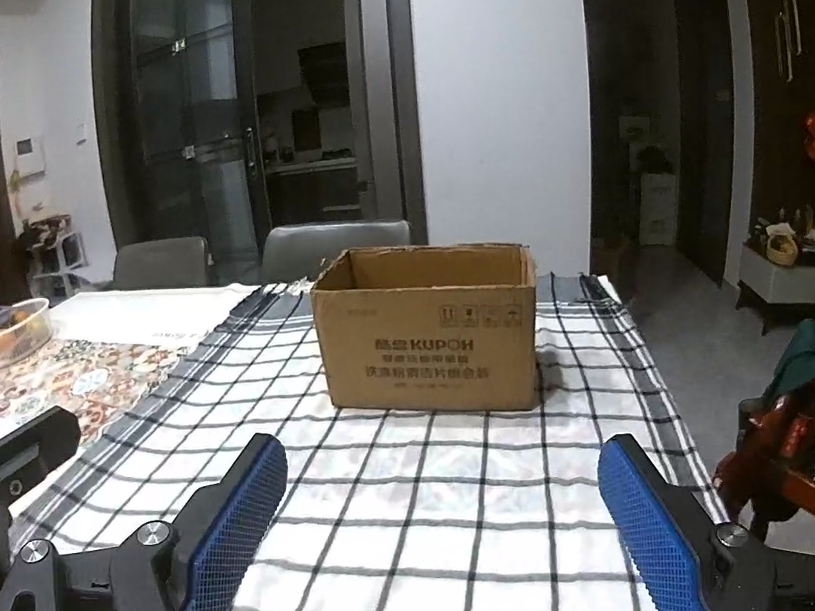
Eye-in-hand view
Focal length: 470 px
For the log: distance between the cardboard box near (x=425, y=328) and the green cloth near (x=810, y=355)? (in cm) Digits only.
46.9
Check whether the width of the cardboard box near (x=425, y=328) is under 50 centimeters. (Y/N)
Y.
